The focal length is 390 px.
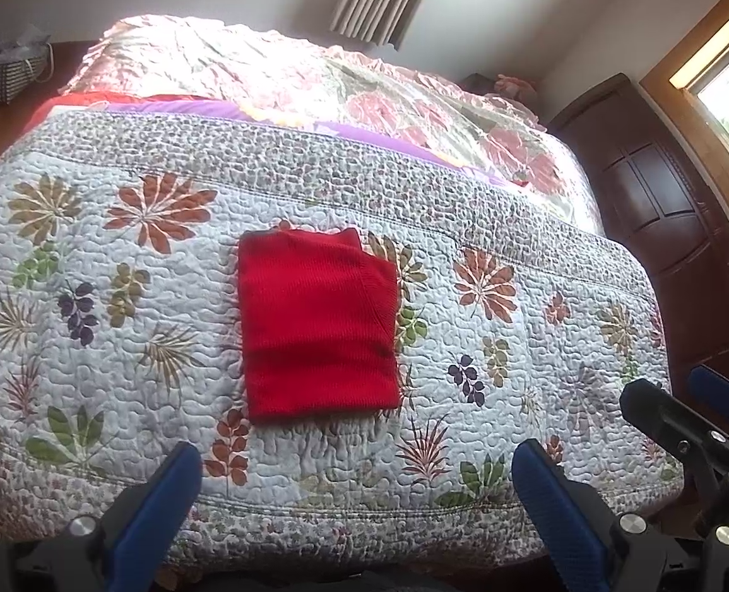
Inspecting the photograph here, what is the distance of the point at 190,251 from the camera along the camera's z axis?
517mm

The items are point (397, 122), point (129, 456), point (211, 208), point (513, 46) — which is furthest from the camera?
point (513, 46)

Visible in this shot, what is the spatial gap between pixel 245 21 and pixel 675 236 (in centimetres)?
214.2

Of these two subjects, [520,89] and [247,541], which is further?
[520,89]

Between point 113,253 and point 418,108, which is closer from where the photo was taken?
point 113,253

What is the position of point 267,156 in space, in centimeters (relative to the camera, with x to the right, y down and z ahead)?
(-16.7, -24.6, 62.7)

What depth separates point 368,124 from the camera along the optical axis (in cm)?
117.6

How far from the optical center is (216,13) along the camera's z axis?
146.8 centimetres

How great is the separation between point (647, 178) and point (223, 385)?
160.9cm

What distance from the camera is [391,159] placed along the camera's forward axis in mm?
708

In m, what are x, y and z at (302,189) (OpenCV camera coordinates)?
(-0.103, -0.181, 0.626)

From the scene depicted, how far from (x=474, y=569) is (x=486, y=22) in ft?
7.37

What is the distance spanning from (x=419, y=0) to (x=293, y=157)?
4.844 ft

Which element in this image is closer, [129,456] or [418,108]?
[129,456]

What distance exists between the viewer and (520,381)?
620 millimetres

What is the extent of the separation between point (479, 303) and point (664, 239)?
1011 mm

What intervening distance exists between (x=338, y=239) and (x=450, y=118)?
1.05 meters

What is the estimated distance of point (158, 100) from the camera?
85.7 centimetres

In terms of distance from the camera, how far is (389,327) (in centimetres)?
55.9

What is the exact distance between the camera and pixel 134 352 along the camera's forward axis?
0.43 metres

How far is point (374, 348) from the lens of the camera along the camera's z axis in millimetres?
533

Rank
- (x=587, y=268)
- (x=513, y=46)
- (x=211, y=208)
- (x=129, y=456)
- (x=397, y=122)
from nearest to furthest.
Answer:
(x=129, y=456), (x=211, y=208), (x=587, y=268), (x=397, y=122), (x=513, y=46)

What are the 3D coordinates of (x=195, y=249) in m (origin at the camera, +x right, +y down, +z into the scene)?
(-0.244, -0.071, 0.521)
